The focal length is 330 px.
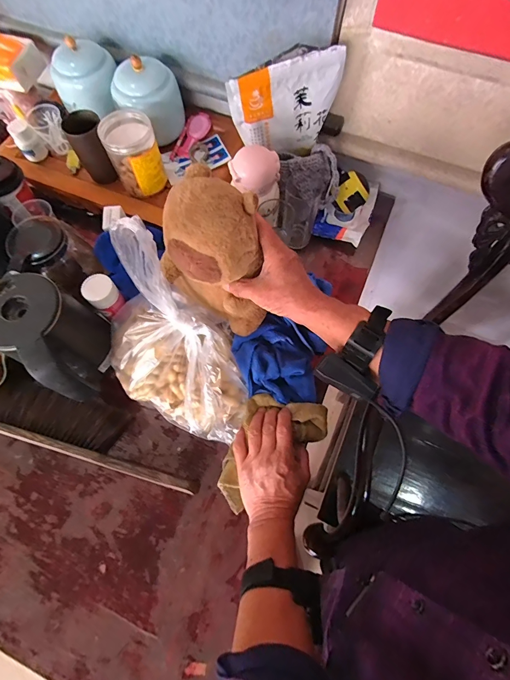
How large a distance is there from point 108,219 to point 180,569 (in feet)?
1.811

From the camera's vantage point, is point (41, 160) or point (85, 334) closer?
point (85, 334)

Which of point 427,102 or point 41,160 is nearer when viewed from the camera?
point 427,102

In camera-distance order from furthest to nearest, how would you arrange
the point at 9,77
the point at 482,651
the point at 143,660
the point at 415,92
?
the point at 9,77, the point at 415,92, the point at 143,660, the point at 482,651

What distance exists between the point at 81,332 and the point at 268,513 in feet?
1.209

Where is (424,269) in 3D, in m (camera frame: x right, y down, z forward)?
(0.418, -0.173, 0.819)

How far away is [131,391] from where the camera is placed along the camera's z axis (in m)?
0.520

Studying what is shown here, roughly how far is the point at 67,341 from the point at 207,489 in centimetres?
29.3

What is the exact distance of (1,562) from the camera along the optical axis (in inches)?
18.18

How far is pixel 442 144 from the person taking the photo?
550mm

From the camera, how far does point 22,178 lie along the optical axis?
59.6cm

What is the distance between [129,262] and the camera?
0.378 m

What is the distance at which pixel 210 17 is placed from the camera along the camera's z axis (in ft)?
1.710

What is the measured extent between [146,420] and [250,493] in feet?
0.660

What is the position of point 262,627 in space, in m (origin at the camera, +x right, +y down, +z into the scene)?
(0.007, 0.285, 0.329)

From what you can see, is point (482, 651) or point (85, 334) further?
point (85, 334)

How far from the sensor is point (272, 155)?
0.516 meters

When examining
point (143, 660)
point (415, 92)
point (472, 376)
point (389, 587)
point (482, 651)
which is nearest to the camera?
point (482, 651)

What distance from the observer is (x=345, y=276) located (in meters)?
0.618

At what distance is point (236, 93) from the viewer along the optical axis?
0.476m

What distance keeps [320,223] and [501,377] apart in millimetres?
421

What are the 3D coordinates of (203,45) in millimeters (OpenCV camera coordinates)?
(-87, -500, 563)

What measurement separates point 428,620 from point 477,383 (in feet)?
0.678
